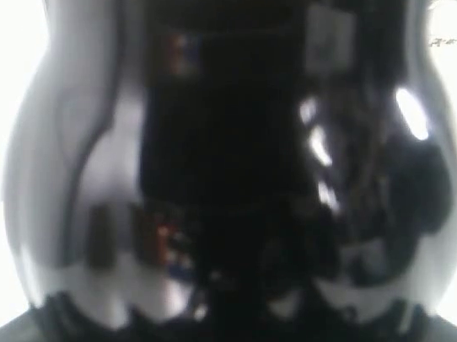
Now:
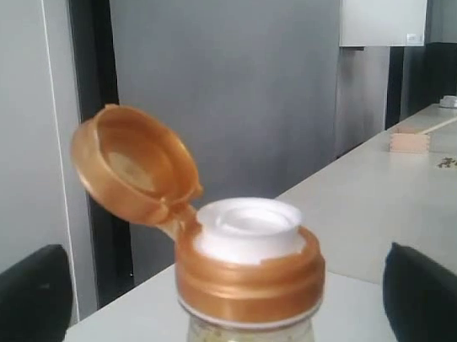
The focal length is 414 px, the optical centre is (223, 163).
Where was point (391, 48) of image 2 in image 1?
out of view
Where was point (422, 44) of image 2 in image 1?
out of view
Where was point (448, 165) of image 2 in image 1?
[438, 44]
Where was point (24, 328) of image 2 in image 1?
on the gripper
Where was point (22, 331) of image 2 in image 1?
on the gripper
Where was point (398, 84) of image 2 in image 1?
out of view
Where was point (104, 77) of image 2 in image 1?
out of view
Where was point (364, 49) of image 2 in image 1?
out of view
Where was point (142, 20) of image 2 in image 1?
out of view
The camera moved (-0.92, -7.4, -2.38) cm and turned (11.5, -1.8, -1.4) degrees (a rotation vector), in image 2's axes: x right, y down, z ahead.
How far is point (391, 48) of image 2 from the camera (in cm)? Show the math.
Match in image 1: out of view, so can't triangulate
Estimated depth ≈ 254.5 cm
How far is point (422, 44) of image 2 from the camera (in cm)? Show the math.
Match in image 1: out of view, so can't triangulate
Estimated depth ≈ 223.7 cm
